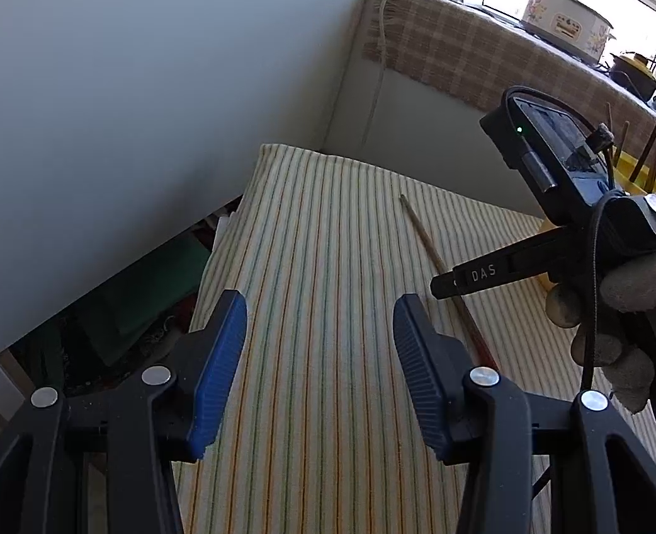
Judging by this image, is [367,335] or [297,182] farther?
[297,182]

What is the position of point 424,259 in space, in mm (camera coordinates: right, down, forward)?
(83, -5, 329)

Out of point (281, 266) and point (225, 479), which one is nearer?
point (225, 479)

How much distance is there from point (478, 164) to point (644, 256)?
1.487 ft

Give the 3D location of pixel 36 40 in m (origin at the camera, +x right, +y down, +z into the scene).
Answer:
(-0.189, -0.136, 0.163)

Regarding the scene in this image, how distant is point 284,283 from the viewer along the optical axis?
0.272m

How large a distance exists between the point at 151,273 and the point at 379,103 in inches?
18.10

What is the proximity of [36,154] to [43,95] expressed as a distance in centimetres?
4.5

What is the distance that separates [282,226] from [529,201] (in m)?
0.421

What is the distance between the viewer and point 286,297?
0.863ft

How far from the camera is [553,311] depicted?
19.4cm

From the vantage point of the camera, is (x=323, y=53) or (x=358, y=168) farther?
(x=323, y=53)

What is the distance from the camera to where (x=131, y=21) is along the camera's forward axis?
0.219 m

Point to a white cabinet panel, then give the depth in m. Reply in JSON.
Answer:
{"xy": [95, 26], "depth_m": 0.197}

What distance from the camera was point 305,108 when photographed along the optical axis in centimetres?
54.3

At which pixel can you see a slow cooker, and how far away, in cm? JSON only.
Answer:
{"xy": [567, 20], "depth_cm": 66.4}

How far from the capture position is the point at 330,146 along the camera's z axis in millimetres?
672

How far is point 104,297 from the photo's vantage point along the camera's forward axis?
1.743 ft

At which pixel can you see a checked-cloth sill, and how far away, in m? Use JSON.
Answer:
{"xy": [492, 58], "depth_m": 0.454}

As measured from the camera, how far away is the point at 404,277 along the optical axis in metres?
0.307
